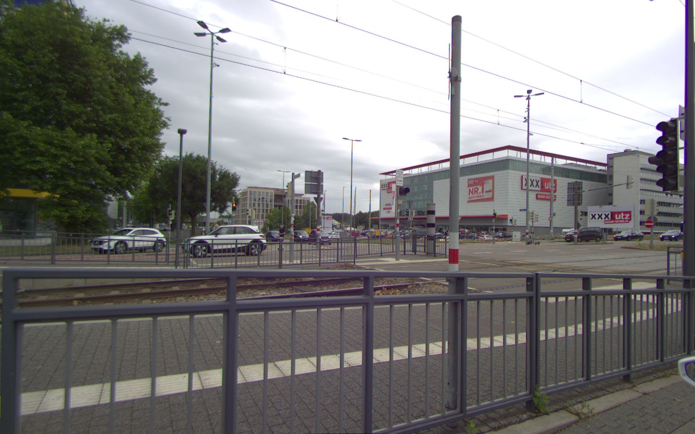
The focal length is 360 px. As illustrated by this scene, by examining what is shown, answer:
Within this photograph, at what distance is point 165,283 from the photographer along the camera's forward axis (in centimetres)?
897

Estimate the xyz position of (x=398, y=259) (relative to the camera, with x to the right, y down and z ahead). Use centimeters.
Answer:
(190, 151, 1402)

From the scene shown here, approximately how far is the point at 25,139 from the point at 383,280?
2640 cm

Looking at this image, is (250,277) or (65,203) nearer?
(250,277)

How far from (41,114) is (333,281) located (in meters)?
26.1

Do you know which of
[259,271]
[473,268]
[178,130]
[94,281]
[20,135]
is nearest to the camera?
[94,281]

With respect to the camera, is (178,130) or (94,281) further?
(178,130)

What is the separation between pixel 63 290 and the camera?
796cm

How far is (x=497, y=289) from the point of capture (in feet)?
26.0

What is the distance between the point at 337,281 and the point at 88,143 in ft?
78.5

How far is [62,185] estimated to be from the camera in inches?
961

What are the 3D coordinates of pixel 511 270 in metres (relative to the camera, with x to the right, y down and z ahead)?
(5.08, 1.54, 11.21)

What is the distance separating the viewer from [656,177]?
7.05m

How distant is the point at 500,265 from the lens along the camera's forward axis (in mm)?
12355

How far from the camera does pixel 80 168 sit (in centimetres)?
2460

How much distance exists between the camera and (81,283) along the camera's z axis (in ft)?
26.8

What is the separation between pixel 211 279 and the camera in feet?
31.2

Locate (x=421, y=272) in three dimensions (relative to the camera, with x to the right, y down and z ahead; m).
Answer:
(2.06, 1.47, 10.36)

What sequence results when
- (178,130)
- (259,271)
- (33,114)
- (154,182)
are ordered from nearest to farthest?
(259,271) → (178,130) → (33,114) → (154,182)

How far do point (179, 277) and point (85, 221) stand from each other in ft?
74.2

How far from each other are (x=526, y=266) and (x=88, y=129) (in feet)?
97.7

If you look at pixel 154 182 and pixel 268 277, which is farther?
pixel 154 182

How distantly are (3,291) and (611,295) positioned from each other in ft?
41.6
